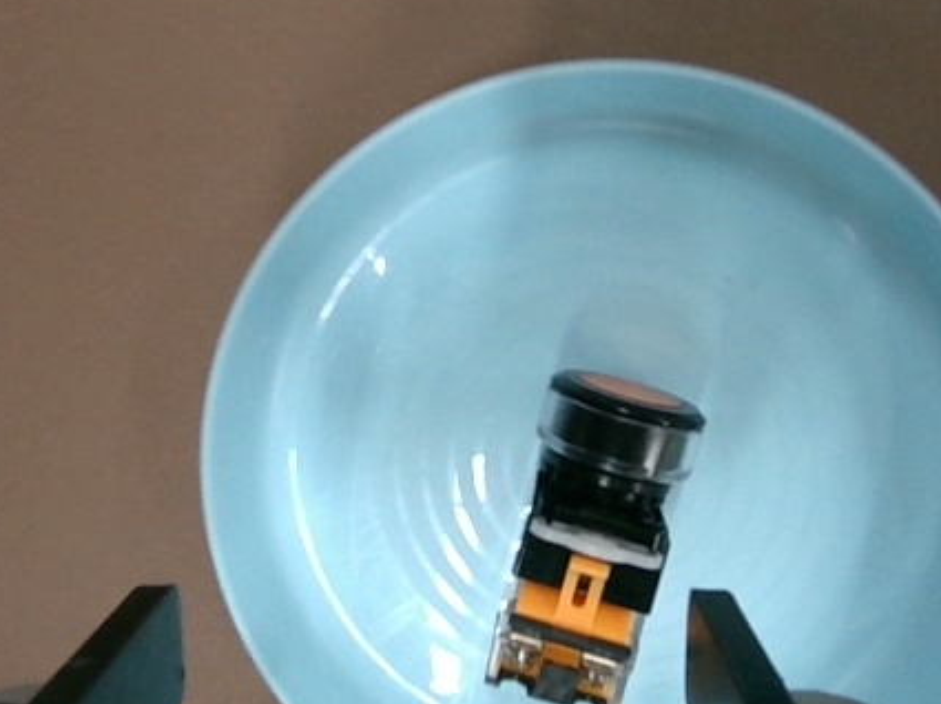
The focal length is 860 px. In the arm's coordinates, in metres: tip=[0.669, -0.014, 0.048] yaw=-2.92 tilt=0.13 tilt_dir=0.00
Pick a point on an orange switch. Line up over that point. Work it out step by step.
Orange switch: at (592, 550)
Spot straight below the gripper: (470, 557)
Offset right in the picture ~ 0.030 m
Offset up in the picture ~ 0.013 m
Picture right, in the arm's axes = (cos(yaw), sin(yaw)) = (cos(-2.92), sin(-2.92)) = (-0.976, -0.220)
Picture up, in the arm's axes = (-sin(yaw), cos(yaw)) = (0.220, -0.976)
Move = offset right * picture right + offset up * picture up = 0.030 * (-0.976, -0.220) + 0.013 * (0.220, -0.976) = (-0.026, -0.019) m
Goal = tip + move = (0.669, -0.014) + (-0.026, -0.019) = (0.643, -0.033) m
Distance to move = sqrt((-0.026)**2 + (-0.019)**2) = 0.032 m
Already lined up (within 0.02 m)? 0.032 >= 0.02, so no
